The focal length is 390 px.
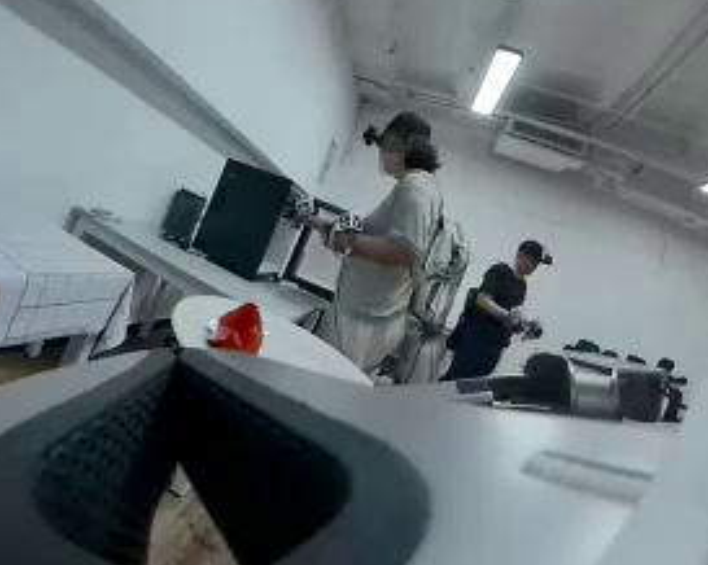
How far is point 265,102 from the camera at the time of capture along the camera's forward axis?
7.362ft

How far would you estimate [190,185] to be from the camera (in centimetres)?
205.5

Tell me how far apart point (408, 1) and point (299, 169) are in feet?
5.860

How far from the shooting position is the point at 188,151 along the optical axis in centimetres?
187.0

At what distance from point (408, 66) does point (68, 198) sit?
3.971 meters

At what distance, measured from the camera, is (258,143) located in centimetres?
237.4

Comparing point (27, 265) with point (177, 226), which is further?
point (177, 226)

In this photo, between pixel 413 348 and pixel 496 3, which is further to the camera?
pixel 496 3

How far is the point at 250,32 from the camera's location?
5.676 ft

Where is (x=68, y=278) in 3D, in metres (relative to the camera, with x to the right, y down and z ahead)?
(-0.529, 0.021, 0.623)

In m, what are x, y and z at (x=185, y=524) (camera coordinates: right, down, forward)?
(-0.496, 0.877, 1.255)

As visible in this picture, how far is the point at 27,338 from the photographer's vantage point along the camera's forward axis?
0.575m

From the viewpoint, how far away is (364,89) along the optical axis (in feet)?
15.024

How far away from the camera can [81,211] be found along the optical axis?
50.92 inches

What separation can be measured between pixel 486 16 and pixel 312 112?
1.730 metres

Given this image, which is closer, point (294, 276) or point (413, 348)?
point (413, 348)

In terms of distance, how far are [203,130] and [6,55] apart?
4.217 ft

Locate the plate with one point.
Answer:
[271, 340]
